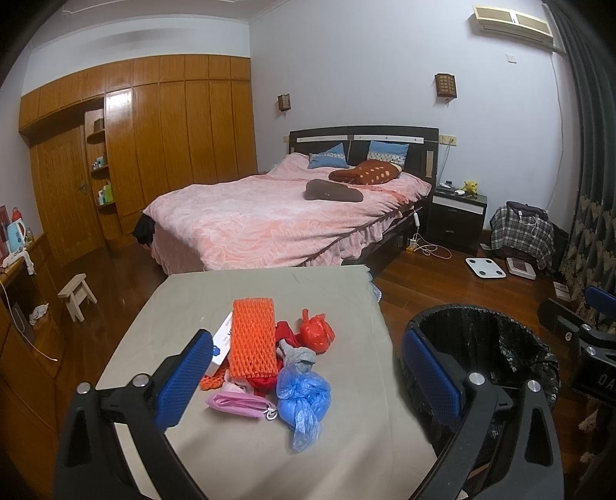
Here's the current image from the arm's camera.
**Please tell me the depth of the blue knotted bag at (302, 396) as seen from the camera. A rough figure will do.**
The blue knotted bag at (302, 396) sits about 26 centimeters away.

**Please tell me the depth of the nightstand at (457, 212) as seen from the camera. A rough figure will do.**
The nightstand at (457, 212) sits about 159 centimeters away.

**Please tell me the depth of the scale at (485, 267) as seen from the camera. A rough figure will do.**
The scale at (485, 267) sits about 145 centimeters away.

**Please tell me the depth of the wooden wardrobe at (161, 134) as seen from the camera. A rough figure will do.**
The wooden wardrobe at (161, 134) sits about 230 centimeters away.

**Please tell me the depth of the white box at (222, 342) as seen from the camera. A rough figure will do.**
The white box at (222, 342) sits about 32 centimeters away.

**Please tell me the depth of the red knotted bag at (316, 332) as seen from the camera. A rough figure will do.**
The red knotted bag at (316, 332) sits about 38 centimeters away.

